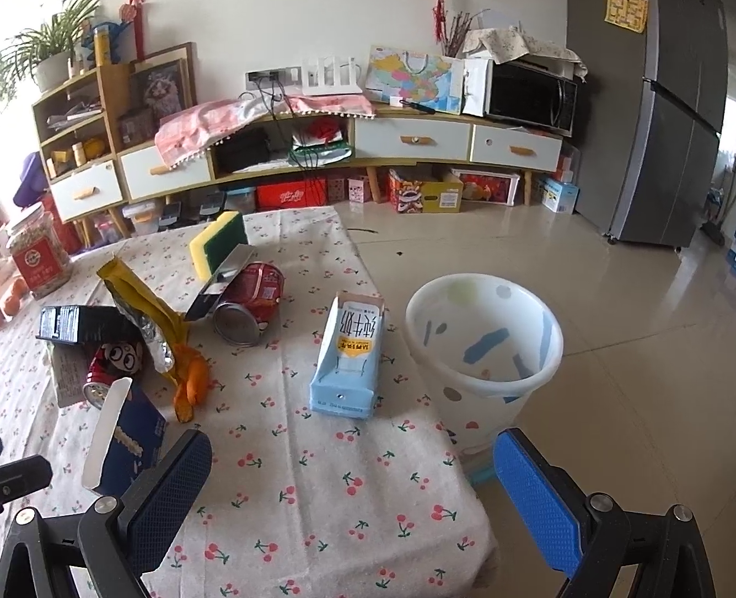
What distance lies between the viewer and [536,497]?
0.07m

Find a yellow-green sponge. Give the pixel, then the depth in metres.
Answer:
(217, 242), 0.387 metres

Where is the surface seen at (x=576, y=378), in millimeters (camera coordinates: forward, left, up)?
(688, -502, -176)

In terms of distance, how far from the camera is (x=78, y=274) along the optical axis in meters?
0.43

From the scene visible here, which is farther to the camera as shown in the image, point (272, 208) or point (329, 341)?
point (272, 208)

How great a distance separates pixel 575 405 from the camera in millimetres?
627

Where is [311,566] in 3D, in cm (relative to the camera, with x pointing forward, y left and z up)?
(15.8, 3.4, -16.3)

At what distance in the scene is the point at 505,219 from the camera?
4.438 feet

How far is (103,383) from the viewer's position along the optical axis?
21.8 centimetres

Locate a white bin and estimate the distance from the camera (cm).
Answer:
(484, 344), 49.1 cm

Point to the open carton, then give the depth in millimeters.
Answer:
(126, 443), 178 millimeters

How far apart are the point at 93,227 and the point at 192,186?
1.926 ft

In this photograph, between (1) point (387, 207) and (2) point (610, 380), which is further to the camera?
(1) point (387, 207)

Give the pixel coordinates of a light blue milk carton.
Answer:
(349,355)

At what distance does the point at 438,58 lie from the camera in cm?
120.7

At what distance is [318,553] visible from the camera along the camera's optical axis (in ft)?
0.55

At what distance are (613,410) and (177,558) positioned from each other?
0.84 metres

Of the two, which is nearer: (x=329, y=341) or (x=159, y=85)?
(x=329, y=341)

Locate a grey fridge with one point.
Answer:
(672, 129)

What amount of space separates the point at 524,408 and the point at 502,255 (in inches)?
24.67

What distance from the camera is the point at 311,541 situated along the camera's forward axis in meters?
0.17

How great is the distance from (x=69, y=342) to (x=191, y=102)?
140.1cm
